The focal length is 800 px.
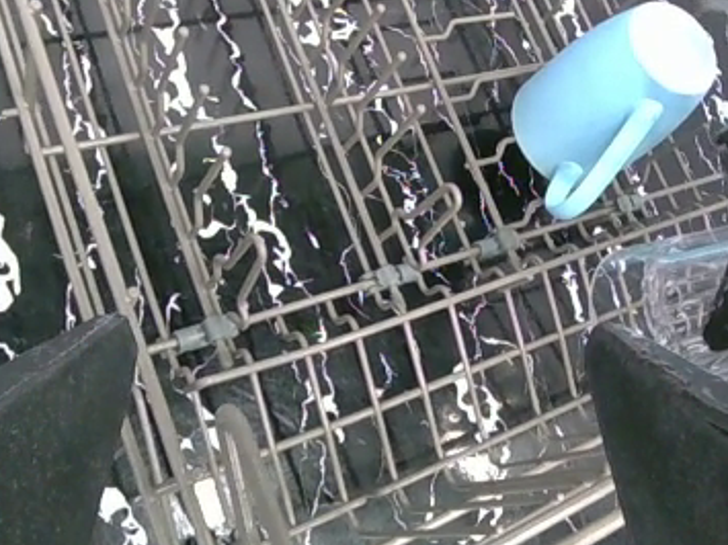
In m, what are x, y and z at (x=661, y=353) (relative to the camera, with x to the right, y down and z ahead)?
(0.046, 0.012, 0.123)

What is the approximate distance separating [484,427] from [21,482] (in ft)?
1.318

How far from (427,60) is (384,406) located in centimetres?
22.7

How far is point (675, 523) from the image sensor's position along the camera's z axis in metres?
0.111

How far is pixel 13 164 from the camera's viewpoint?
0.420 metres

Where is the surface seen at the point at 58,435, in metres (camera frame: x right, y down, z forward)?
(-0.043, 0.023, 0.114)

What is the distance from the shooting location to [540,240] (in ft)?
1.742

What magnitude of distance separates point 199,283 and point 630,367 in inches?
13.28

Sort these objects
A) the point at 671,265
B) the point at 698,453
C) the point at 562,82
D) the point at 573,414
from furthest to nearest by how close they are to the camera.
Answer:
the point at 573,414 > the point at 562,82 > the point at 671,265 > the point at 698,453

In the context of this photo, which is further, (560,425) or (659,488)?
(560,425)

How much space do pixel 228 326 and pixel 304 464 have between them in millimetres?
84

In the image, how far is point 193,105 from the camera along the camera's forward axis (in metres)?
0.462

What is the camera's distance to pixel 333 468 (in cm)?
43.8

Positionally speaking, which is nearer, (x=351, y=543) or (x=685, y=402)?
(x=685, y=402)

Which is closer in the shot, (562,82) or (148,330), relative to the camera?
(148,330)

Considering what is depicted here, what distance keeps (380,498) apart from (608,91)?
0.258m

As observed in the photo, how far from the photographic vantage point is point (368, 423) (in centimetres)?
45.4

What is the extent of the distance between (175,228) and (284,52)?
0.139m

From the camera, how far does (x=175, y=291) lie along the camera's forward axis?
1.423 ft

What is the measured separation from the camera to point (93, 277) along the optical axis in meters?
0.416

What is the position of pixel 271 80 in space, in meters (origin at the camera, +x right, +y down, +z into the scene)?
(-0.057, -0.120, 0.493)

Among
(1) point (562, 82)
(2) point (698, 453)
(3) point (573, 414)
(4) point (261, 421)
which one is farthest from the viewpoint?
(3) point (573, 414)

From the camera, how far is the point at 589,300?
0.533m
